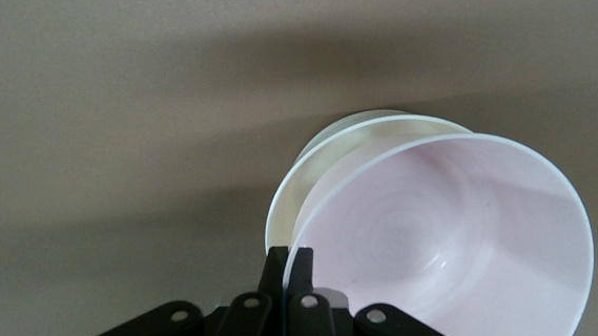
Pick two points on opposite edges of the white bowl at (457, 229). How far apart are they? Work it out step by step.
Physical size ~ 11.2 cm
Edge pixels: (315, 185), (589, 283)
Size in the image = sqrt((589 - 315)**2 + (283 - 185)**2) = 291 px
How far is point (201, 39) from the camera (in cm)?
19.8
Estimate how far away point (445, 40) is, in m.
0.208
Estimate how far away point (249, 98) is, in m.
0.209
